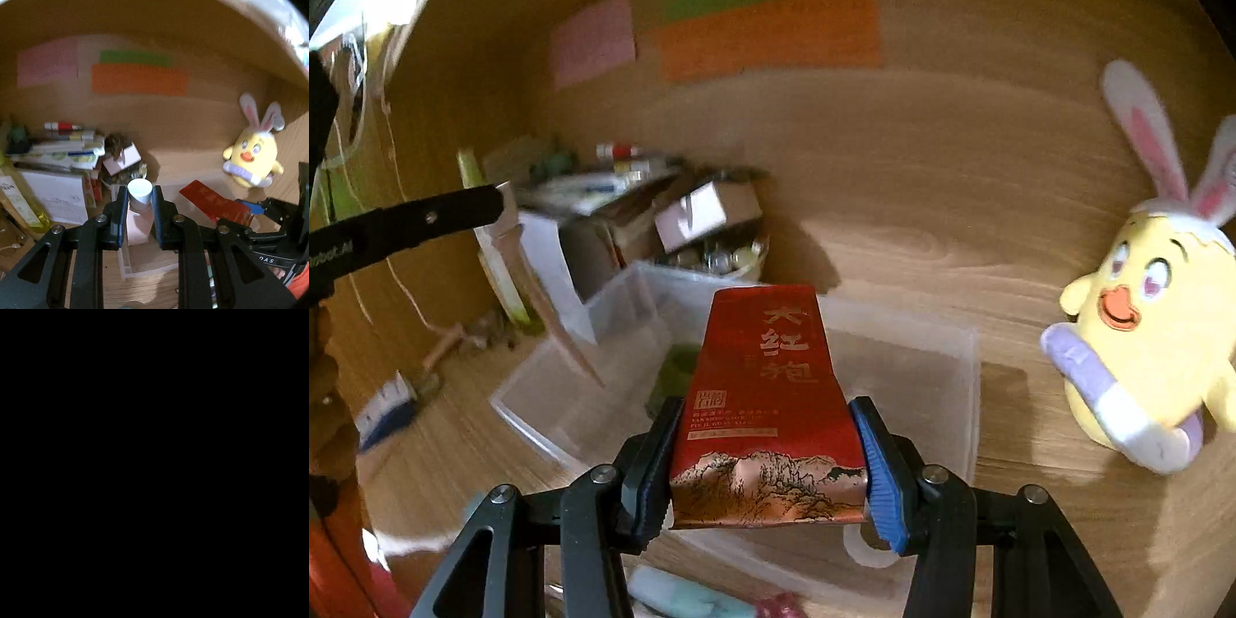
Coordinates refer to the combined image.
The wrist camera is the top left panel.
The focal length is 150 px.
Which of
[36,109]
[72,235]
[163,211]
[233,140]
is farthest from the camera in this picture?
[233,140]

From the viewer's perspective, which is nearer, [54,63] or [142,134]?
[54,63]

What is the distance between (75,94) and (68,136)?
8.8 centimetres

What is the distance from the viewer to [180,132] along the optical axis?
1.234 feet

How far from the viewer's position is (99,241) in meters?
0.060

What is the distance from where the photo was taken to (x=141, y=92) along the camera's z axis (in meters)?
0.290

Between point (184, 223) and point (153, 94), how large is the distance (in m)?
0.283

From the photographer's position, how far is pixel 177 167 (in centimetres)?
44.2

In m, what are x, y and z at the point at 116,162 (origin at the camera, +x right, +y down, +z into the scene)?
(-0.075, 0.015, 0.282)

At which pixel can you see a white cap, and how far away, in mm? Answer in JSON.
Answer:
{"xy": [140, 190], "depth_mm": 115}

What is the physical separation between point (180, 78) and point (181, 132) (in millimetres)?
139

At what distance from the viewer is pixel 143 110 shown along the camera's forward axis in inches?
12.42

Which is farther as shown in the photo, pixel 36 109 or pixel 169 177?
pixel 169 177

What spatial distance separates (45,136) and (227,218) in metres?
0.367

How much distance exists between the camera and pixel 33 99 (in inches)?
8.57

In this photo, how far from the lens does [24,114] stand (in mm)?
224

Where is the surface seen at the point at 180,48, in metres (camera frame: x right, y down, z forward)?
(0.060, -0.226, 0.249)

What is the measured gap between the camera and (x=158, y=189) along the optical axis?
113 millimetres
